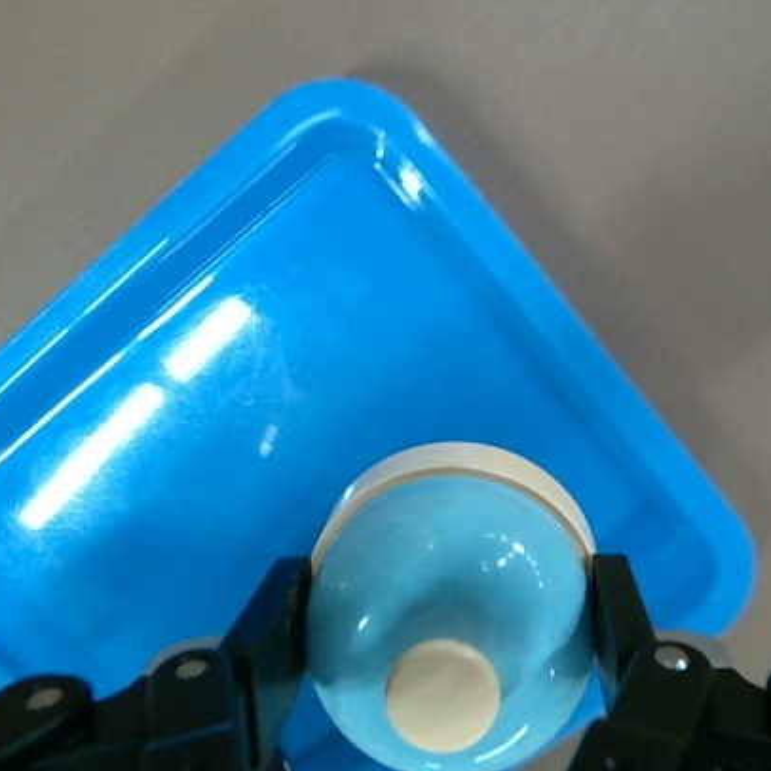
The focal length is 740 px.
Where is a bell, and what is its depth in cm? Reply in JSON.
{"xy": [451, 621], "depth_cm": 13.0}
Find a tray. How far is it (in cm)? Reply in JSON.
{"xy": [171, 354], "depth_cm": 29.6}
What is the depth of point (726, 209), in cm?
29.0
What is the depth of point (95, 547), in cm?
31.3
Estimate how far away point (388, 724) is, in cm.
13.1
